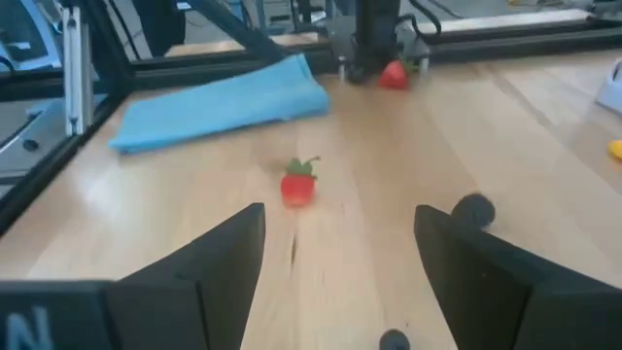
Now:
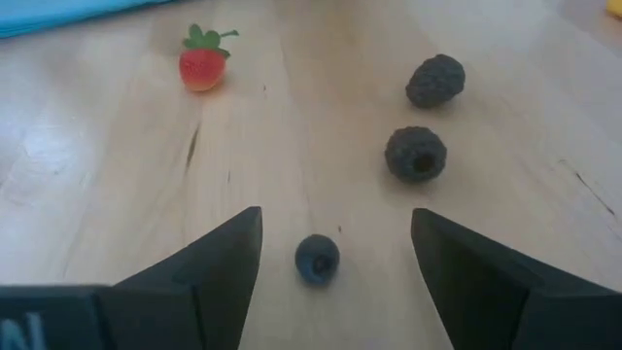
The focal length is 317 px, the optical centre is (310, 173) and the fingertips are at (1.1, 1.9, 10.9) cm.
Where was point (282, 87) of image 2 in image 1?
[356, 206]
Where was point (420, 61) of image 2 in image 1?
[460, 195]
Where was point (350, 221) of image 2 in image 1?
[415, 317]
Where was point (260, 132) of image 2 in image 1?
[343, 242]
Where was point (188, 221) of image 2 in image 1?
[296, 311]
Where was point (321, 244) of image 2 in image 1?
[397, 338]
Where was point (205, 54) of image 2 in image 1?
[301, 179]
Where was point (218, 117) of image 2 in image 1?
[310, 227]
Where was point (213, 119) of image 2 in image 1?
[307, 229]
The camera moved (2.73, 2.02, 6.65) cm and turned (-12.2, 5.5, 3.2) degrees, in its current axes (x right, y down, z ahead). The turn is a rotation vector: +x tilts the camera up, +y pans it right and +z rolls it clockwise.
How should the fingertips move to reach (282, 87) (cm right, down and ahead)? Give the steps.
In image 1: (356, 206)
Lens distortion: small
With the camera's turn undone = (356, 206) rotated by (12.2, -5.5, -3.2) degrees = (325, 136)
Disparity in y = 136 - 87 = 49 px
Pixels from centre = 136 - 173 = -37 px
Depth = (focal length × move down - pixels from centre × move ahead) / disparity = (317 × 2.02 - (-37) × 6.65) / 49 = (640.34 - (-246.05)) / 49 = 886.39 / 49 = 18.1 cm
Right of the camera = (x - centre x) × depth / focal length = (282 - 310) × 18.1 / 317 = -1.6 cm
Down from the camera = (y - centre y) × depth / focal length = (87 - 173) × 18.1 / 317 = -4.9 cm
From the fingertips = (right, down, depth) - fingertips = (-1.6, -4.9, 18.1) - (1.1, 1.9, 10.9) = (-2.7, -6.8, 7.2) cm
Between the fingers? no
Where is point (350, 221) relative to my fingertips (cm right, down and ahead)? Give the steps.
In image 1: (415, 317)
Lens distortion: small
With the camera's turn undone = (415, 317) rotated by (12.2, -5.5, -3.2) degrees = (382, 235)
Disparity in x = 382 - 350 = 32 px
Pixels from centre = 382 - 310 = 72 px
Depth = (focal length × move right - pixels from centre × move ahead) / disparity = (317 × 2.73 - 72 × 6.65) / 32 = (865.41 - 478.8) / 32 = 386.61 / 32 = 12.1 cm
Right of the camera = (x - centre x) × depth / focal length = (350 - 310) × 12.1 / 317 = 1.5 cm
Down from the camera = (y - centre y) × depth / focal length = (221 - 173) × 12.1 / 317 = 1.8 cm
From the fingertips = (right, down, depth) - fingertips = (1.5, 1.8, 12.1) - (1.1, 1.9, 10.9) = (0.4, -0.1, 1.2) cm
Between the fingers? maybe
